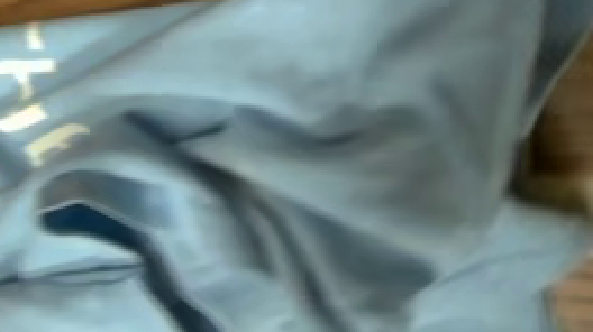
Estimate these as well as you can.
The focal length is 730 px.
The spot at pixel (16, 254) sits 272 mm from the camera.
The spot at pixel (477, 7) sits 183 mm from the camera.
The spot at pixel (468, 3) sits 184 mm from the camera.
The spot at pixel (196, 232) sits 232 mm from the camera.
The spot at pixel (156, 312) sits 257 mm from the camera.
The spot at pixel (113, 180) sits 239 mm from the camera.
